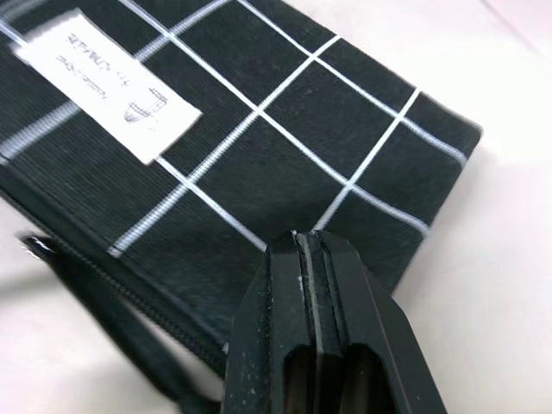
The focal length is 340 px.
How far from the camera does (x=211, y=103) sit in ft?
0.397

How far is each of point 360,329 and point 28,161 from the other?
0.346 ft

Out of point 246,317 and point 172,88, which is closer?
point 246,317

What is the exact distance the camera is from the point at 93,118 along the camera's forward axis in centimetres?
11.0

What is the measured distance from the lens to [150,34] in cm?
12.8

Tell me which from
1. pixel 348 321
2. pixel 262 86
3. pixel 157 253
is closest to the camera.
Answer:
pixel 348 321

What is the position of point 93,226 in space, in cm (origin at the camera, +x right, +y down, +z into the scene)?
(-5.1, 0.6, 9.8)

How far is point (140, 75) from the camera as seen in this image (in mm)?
119

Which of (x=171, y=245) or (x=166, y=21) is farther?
(x=166, y=21)

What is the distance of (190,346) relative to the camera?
92 mm

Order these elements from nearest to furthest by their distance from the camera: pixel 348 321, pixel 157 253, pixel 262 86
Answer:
pixel 348 321, pixel 157 253, pixel 262 86

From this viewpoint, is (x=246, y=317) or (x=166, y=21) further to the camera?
(x=166, y=21)

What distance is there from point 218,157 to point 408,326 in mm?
77

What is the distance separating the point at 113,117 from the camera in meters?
0.111

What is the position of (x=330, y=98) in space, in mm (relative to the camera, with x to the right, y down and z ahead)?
(23, -42, 133)

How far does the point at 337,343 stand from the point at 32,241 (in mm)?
111

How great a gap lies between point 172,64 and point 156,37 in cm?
1.4

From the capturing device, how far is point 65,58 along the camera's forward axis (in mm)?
116

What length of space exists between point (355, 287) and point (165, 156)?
7.4 cm

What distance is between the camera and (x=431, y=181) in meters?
0.126

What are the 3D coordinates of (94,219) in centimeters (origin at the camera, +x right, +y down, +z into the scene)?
(-5.1, 0.4, 9.8)

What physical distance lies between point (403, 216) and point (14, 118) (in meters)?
0.131

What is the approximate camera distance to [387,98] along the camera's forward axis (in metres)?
0.138
